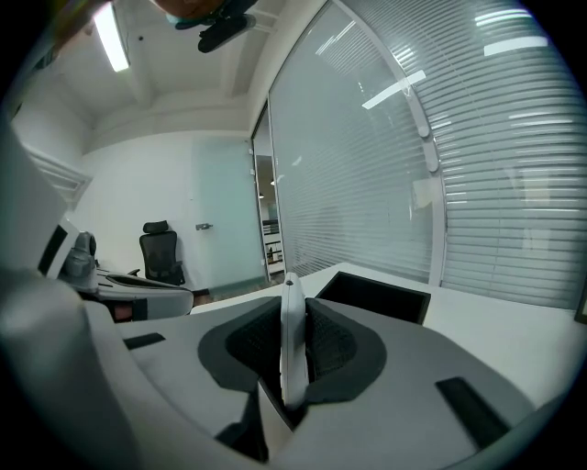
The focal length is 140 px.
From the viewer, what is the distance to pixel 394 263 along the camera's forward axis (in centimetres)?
44.4

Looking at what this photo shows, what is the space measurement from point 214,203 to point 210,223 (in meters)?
0.30

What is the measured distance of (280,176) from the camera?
118.3 centimetres

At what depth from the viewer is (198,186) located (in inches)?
68.63

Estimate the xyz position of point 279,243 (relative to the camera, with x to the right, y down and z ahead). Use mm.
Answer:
(-291, 209, 2498)

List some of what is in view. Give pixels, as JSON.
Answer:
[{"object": "remote control", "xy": [291, 358]}]

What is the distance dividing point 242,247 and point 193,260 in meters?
0.79

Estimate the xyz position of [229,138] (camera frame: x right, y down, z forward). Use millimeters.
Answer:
(-1062, -1524, 1874)

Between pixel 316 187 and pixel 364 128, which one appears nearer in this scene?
pixel 364 128

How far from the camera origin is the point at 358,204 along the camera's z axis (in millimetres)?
554

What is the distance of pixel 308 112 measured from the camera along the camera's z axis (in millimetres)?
697

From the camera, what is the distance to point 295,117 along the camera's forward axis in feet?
2.70

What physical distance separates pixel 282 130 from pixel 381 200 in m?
1.02

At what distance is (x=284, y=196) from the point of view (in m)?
1.17

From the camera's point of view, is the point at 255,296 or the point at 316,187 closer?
the point at 255,296

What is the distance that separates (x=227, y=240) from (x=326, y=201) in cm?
177.2

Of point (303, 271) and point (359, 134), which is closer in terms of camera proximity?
point (359, 134)

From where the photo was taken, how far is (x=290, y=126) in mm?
898
